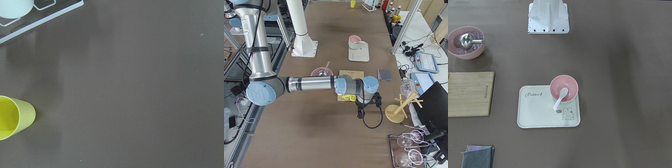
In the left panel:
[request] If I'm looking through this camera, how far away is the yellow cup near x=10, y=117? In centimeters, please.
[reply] 37.3
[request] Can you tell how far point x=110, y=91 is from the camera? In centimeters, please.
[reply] 38.7
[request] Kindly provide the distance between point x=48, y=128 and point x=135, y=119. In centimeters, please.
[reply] 19.1
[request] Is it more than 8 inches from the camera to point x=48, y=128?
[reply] Yes.
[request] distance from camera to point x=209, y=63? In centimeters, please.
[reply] 38.7
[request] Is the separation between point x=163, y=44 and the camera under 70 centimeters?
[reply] Yes.
